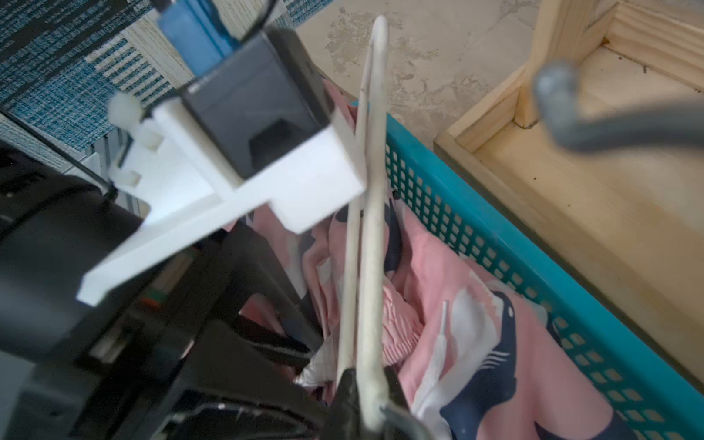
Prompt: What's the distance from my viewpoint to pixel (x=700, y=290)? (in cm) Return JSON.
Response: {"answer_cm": 21.1}

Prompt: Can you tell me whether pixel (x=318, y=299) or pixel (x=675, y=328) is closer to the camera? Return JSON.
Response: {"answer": "pixel (x=318, y=299)"}

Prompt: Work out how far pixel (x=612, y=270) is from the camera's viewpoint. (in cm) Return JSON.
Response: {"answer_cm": 23.5}

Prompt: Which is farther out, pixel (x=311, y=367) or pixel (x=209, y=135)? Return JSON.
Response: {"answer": "pixel (x=311, y=367)"}

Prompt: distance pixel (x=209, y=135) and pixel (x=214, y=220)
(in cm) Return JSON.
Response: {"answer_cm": 2.5}

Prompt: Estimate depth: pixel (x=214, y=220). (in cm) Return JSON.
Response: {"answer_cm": 9.4}

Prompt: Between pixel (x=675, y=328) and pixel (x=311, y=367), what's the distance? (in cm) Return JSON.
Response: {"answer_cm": 27.1}

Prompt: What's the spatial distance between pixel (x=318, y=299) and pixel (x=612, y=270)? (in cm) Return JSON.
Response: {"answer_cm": 24.6}

